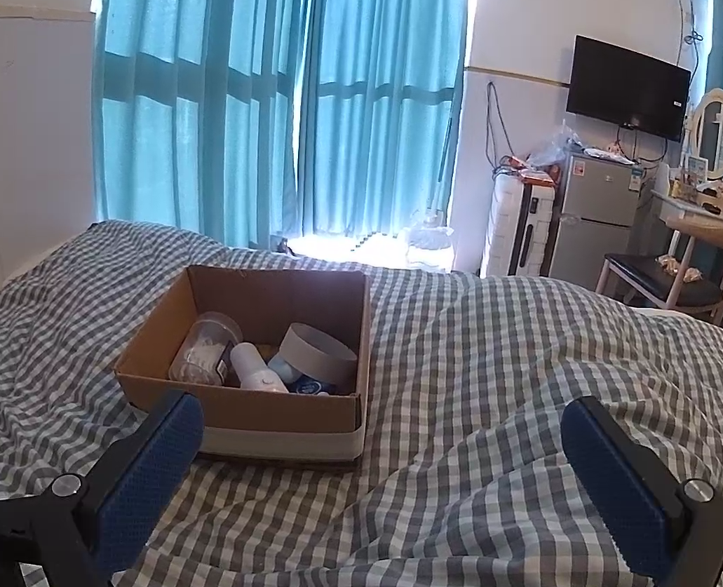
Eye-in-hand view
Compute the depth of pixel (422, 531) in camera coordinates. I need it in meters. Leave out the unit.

0.279

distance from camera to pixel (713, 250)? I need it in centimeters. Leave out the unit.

195.8

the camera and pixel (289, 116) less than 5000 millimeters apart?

Yes

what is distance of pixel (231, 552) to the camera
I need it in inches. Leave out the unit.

11.4

